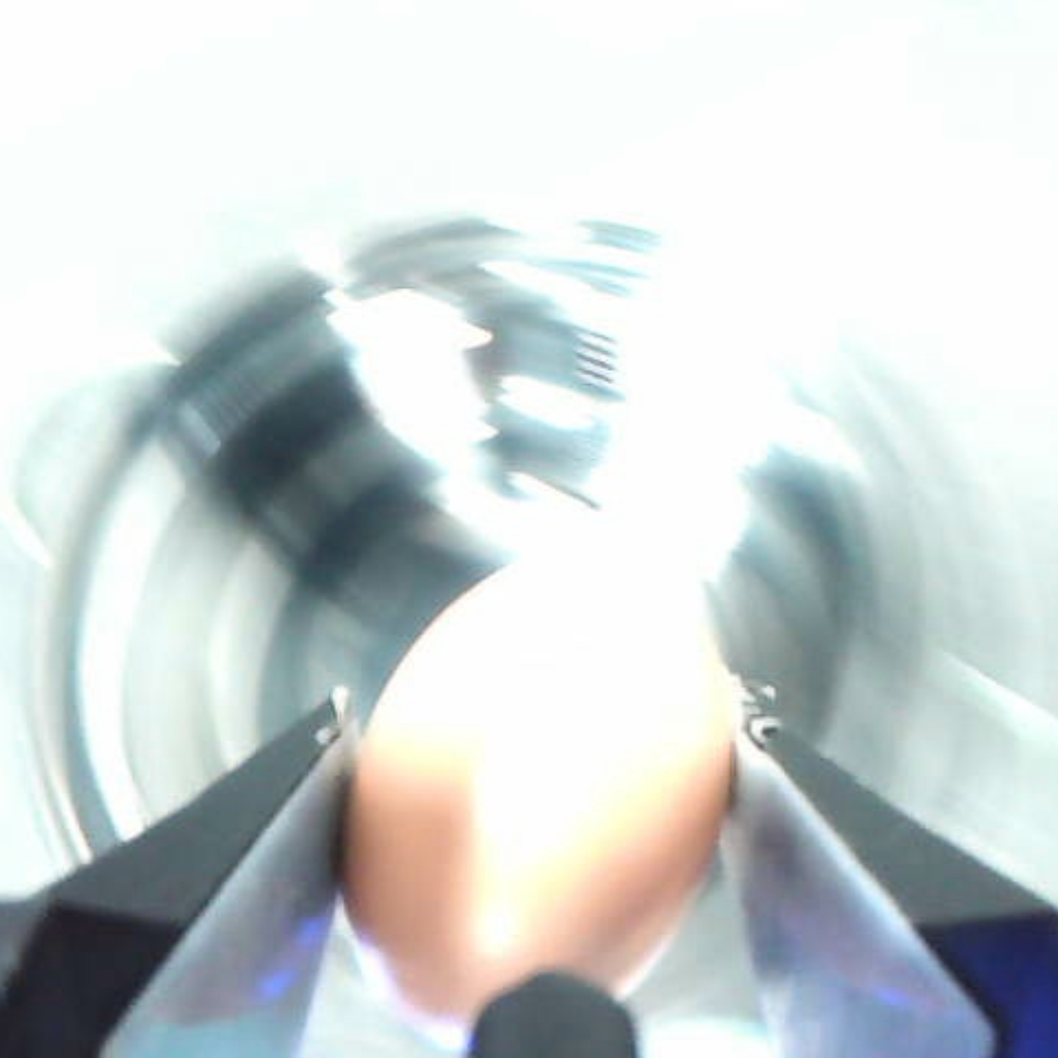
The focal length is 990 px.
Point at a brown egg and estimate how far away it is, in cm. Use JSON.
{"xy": [536, 805], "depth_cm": 12.6}
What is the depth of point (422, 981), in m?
0.128
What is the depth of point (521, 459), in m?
0.345
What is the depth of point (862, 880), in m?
0.115
